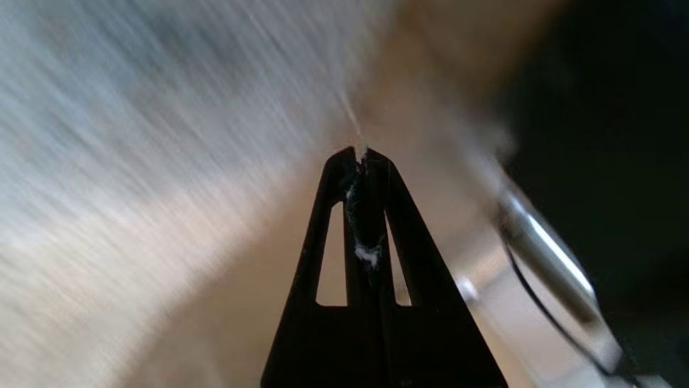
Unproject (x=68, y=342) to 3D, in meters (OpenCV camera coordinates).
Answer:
(-0.150, 0.081, 0.243)

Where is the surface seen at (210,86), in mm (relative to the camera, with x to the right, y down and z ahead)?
(-45, -36, 152)

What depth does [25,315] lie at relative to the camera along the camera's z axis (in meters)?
0.203

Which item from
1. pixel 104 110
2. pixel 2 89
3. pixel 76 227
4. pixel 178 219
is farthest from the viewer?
pixel 178 219

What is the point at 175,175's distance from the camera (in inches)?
6.92

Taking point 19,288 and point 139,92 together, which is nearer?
point 139,92

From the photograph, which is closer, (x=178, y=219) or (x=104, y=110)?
(x=104, y=110)

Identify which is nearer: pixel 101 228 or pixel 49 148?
pixel 49 148

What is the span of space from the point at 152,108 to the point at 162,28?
29mm

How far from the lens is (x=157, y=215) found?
19.0 centimetres

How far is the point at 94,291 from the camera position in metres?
0.215

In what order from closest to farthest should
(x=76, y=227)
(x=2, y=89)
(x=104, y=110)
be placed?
(x=2, y=89) → (x=104, y=110) → (x=76, y=227)

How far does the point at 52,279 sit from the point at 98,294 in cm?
3.1

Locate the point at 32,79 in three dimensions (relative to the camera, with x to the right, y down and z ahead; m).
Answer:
(-0.083, -0.030, 0.118)

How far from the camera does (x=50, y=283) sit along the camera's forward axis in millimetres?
193

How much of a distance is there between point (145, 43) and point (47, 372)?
227 mm

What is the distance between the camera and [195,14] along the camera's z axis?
0.130 meters

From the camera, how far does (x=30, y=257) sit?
17.3 cm

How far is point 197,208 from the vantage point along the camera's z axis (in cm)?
20.0

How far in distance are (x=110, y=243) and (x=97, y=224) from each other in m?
0.016

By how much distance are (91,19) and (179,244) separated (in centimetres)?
12.3

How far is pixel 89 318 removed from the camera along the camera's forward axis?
23.4 centimetres

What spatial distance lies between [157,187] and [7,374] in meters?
0.156
